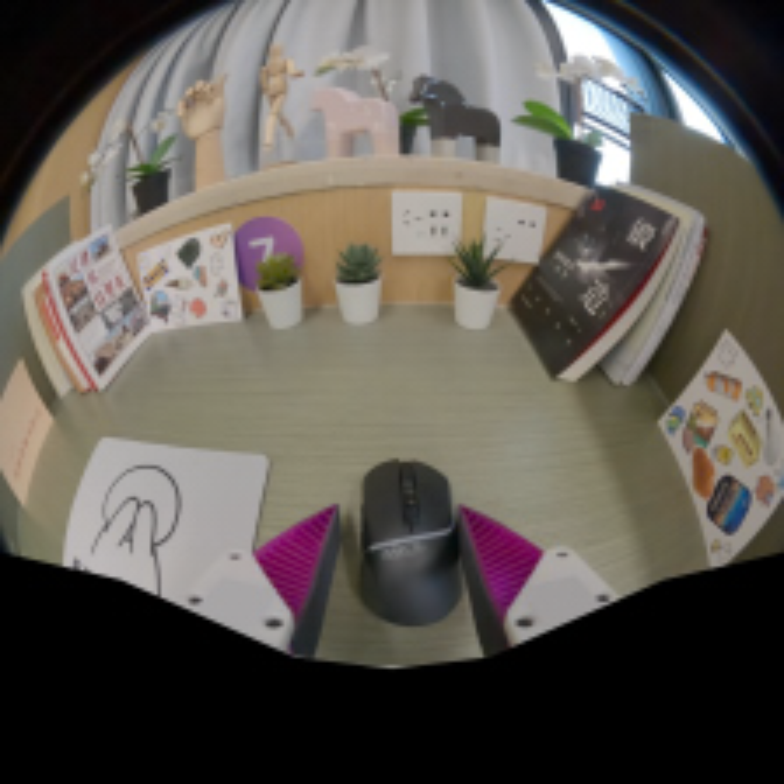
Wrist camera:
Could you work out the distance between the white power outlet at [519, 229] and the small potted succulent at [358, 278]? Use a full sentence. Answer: The actual distance between the white power outlet at [519, 229] and the small potted succulent at [358, 278] is close to 221 millimeters.
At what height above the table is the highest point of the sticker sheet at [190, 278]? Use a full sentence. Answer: The top of the sticker sheet at [190, 278] is 130 millimeters above the table.
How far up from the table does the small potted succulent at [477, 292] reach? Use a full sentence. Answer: In this pose, the height of the small potted succulent at [477, 292] is 96 millimeters.
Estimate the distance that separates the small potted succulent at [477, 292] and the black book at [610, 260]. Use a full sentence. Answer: A string stretched from the small potted succulent at [477, 292] to the black book at [610, 260] would measure 165 millimeters.
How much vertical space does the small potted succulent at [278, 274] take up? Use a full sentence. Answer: As it sits, the small potted succulent at [278, 274] is 90 millimeters tall.
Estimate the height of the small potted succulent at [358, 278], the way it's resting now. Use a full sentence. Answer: The small potted succulent at [358, 278] stands 89 millimeters high.
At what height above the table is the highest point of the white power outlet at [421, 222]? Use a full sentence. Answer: The top of the white power outlet at [421, 222] is 149 millimeters above the table.
